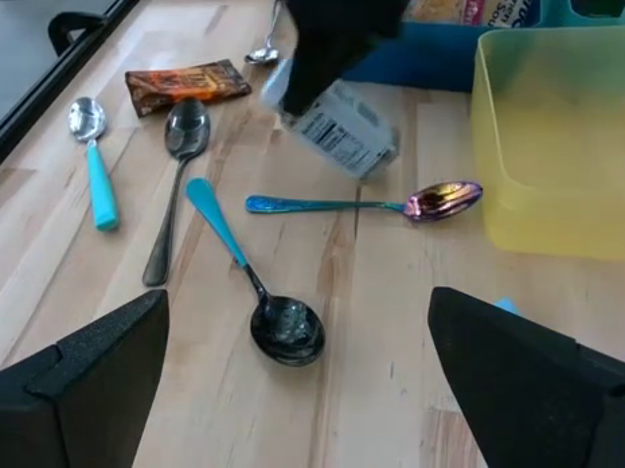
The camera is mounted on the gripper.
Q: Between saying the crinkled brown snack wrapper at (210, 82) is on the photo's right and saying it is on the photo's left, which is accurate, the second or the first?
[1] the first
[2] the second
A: 2
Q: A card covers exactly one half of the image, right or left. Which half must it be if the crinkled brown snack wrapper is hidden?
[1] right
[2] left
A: 2
